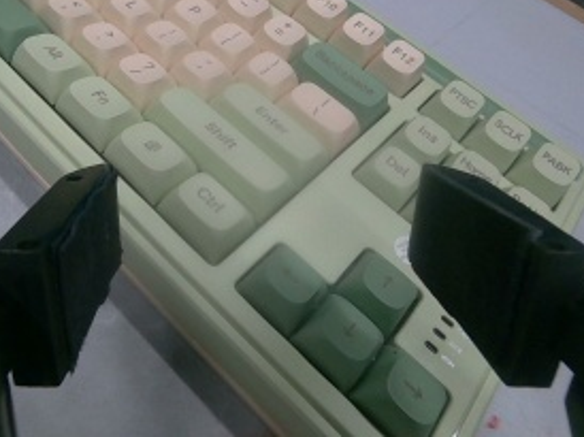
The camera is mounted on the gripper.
I need to know whether the Ctrl key is too wide for fingers that open to 2 inches. Is it? Return a boolean.
false
The dark green arrow keys is the target. Which way does the Ctrl key have to move in the image to reach it, right or left?
right
in the photo, does the dark green arrow keys have to go down or up to get to the Ctrl key?
up
